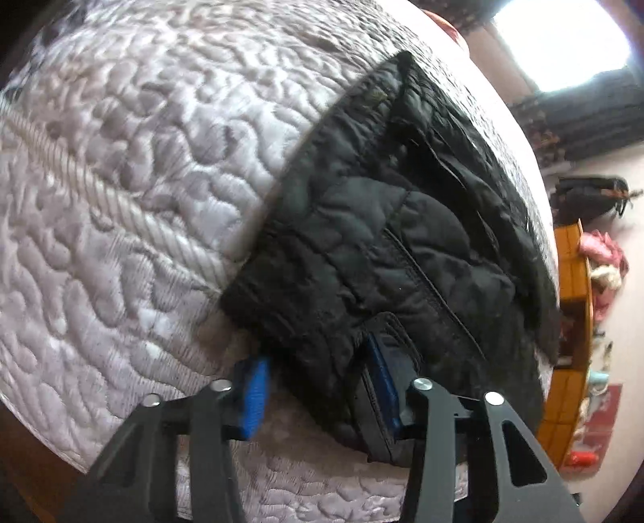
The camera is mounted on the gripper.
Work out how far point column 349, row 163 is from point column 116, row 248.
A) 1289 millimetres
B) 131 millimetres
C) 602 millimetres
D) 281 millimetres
B) 131 millimetres
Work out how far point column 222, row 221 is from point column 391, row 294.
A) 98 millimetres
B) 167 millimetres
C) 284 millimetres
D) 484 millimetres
A) 98 millimetres
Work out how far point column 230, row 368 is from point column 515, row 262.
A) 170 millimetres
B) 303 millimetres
B) 303 millimetres
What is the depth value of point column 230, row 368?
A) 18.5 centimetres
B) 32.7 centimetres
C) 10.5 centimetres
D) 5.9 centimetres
C) 10.5 centimetres
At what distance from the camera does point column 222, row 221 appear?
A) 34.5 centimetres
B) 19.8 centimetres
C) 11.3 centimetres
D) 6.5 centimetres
C) 11.3 centimetres
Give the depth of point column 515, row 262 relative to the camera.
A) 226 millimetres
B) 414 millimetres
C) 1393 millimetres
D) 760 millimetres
A) 226 millimetres
